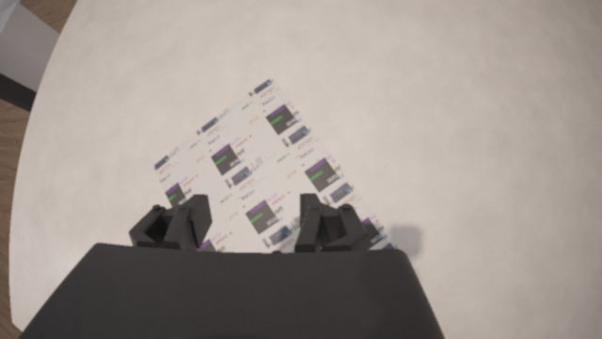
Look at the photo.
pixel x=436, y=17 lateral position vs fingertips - right by 9 inches
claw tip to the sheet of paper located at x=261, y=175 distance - 8 inches
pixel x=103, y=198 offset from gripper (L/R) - left by 11 inches
